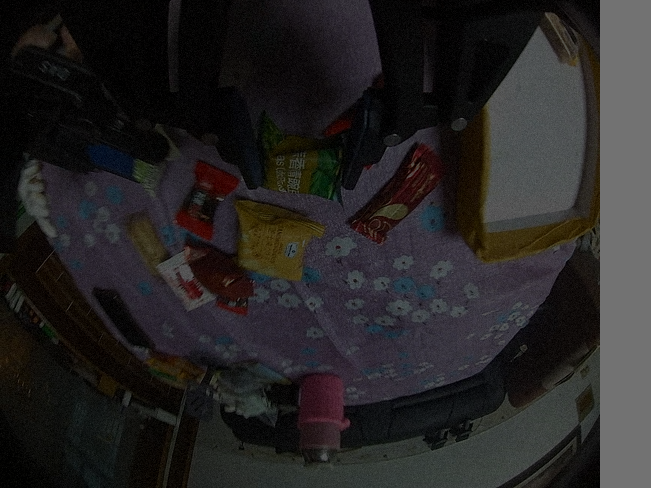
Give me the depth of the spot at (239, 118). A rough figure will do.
7 centimetres
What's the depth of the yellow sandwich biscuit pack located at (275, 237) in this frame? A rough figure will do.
16 centimetres
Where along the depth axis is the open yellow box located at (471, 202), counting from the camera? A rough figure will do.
13 centimetres
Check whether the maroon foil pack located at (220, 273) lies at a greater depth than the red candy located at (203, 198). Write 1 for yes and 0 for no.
1
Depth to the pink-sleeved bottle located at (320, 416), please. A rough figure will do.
29 centimetres
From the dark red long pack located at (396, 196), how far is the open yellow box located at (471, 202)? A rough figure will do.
6 centimetres
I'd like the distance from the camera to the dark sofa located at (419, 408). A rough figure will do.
89 centimetres
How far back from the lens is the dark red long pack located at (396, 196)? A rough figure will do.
15 centimetres
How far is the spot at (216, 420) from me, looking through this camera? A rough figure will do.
120 centimetres
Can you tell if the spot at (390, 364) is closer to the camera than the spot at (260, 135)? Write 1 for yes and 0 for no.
0
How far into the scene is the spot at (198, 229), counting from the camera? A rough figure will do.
18 centimetres
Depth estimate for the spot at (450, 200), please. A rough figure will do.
16 centimetres
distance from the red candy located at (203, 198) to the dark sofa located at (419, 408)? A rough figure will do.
139 centimetres
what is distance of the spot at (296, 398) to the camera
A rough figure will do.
38 centimetres
